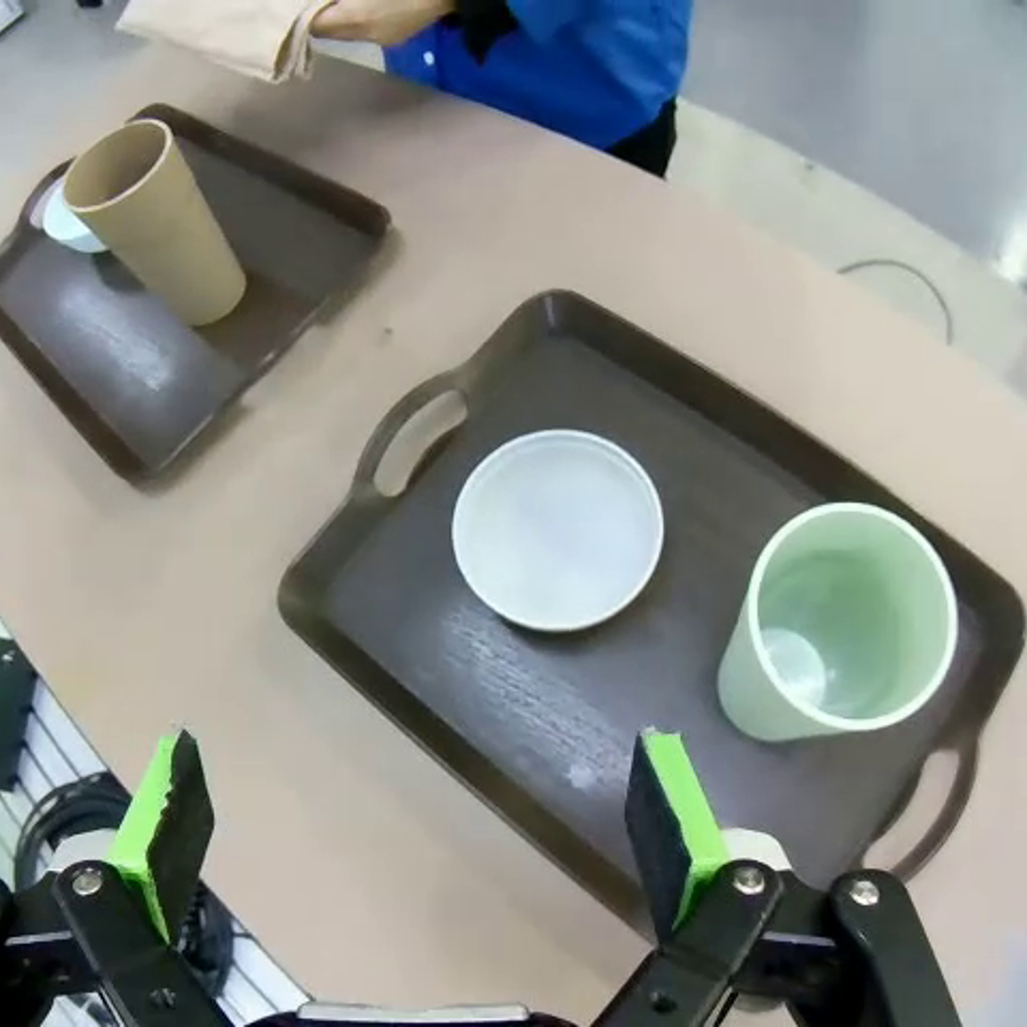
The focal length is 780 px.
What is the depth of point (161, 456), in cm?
56.2
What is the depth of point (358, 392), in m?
0.542
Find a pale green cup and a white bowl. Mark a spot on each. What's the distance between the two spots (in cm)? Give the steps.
Pale green cup: at (833, 621), depth ~ 36.1 cm
White bowl: at (555, 531), depth ~ 44.7 cm
Offset across the image ~ 14.4 cm
Depth offset = 44.7 - 36.1 = 8.6 cm
Total distance = sqrt(offset across the image**2 + depth offset**2) = sqrt(14.4**2 + 8.6**2) = 16.8 cm
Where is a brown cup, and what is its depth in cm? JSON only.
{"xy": [152, 219], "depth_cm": 47.0}
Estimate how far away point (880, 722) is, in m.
0.240
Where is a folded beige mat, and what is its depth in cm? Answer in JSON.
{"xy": [217, 33], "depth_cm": 51.2}
